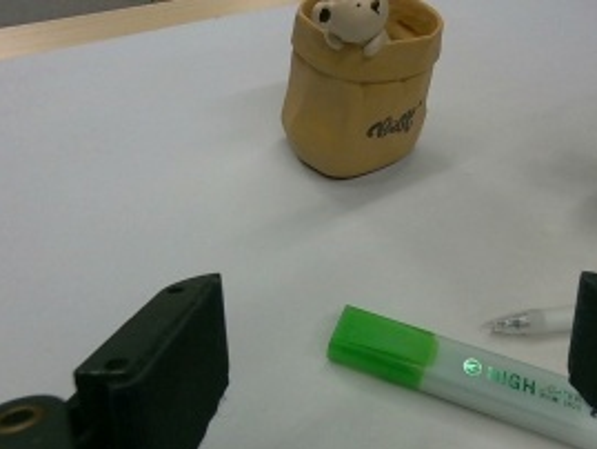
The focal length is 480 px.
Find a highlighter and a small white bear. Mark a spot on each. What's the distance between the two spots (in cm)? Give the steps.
Highlighter: at (398, 352), depth ≈ 19.1 cm
Small white bear: at (362, 30), depth ≈ 21.0 cm
Offset across the image ≈ 13.8 cm
Depth offset = 21.0 − 19.1 = 1.9 cm
Straight-line distance = √(offset across the image² + depth offset²) = √(13.8² + 1.9²) = 13.9 cm
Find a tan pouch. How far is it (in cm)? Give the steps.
Position in the image: (356, 94)
Opposite edges: (289, 77), (425, 95)
Span in pixels = √((425 − 289)² + (95 − 77)²) = 137 px
Actual span ≈ 7.4 cm
Depth = focal length × actual span ÷ span in pixels = 480 × 7.4 ÷ 137 = 25.9 cm
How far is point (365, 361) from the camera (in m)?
0.192
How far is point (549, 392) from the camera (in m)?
0.185
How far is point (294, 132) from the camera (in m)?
0.267
